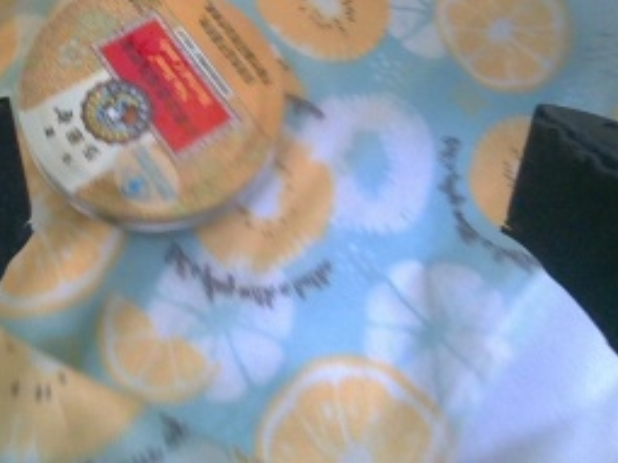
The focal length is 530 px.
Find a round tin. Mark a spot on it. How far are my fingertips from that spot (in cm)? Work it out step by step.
Where the fingertips would meet: at (255, 149), depth ≈ 10.8 cm
Round tin: at (151, 81), depth ≈ 14.0 cm
Ahead = object depth - fingertip depth = 14.0 - 10.8 = 3.2 cm
Right of the fingertips ≈ -2.6 cm
Down from the fingertips ≈ -2.0 cm
Total distance = sqrt(ahead^2 + right^2 + down^2) = sqrt(3.2^2 + (-2.6)^2 + (-2.0)^2) = 4.6 cm
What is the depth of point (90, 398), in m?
0.133
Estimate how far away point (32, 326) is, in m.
0.138
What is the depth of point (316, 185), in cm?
16.1
